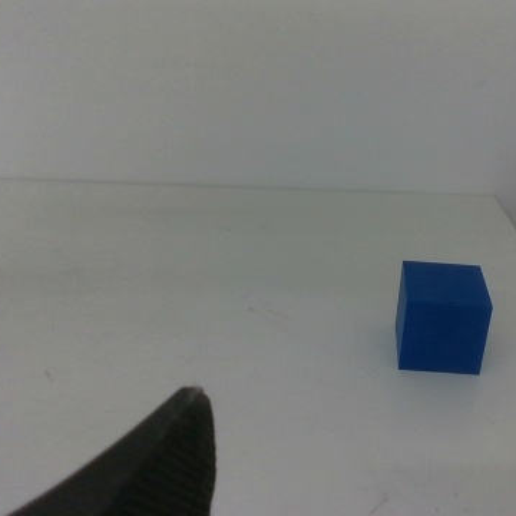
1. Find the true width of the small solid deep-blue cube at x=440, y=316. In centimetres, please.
Best guess: 5.2 centimetres.
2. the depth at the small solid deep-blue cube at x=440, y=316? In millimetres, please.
Depth: 370 millimetres.
